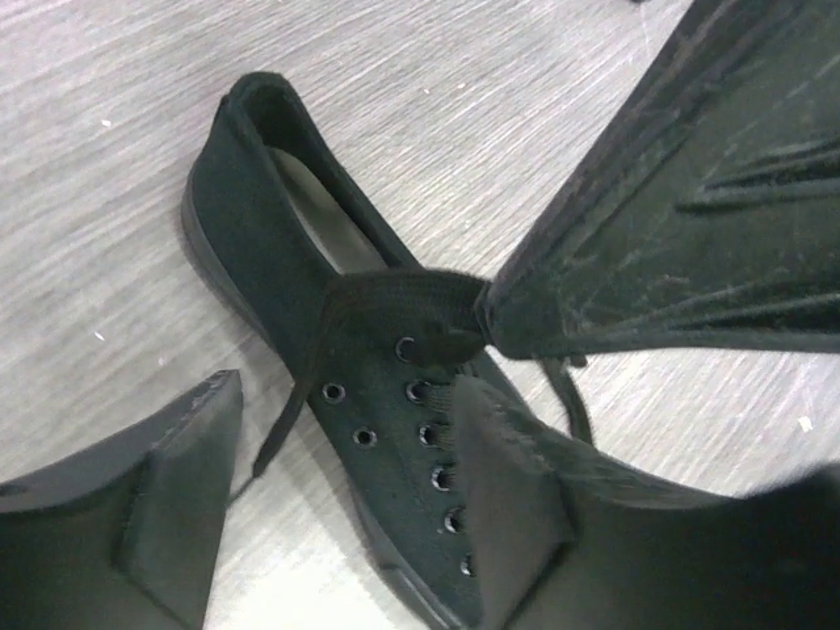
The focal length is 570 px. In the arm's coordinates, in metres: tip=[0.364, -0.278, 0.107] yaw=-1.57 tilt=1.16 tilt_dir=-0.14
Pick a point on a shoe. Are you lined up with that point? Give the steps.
Shoe: pixel (79, 551)
Spot straight below the gripper: (284, 413)
Offset right in the picture ≈ -0.051 m
Offset up in the picture ≈ -0.030 m
Picture right, in the arm's axes = (cos(yaw), sin(yaw)) = (cos(-1.57), sin(-1.57)) = (0.001, -1.000)
Picture up, in the arm's axes = (-sin(yaw), cos(yaw)) = (1.000, 0.001)
Move = offset right × picture right + offset up × picture up = -0.051 × (0.001, -1.000) + (-0.030) × (1.000, 0.001) = (-0.030, 0.051) m
Goal = tip + move = (0.364, -0.278) + (-0.030, 0.051) = (0.334, -0.227) m
Distance to move = √((-0.030)² + 0.051²) = 0.059 m
Lined up (within 0.02 m)? 0.059 ≥ 0.02, so no
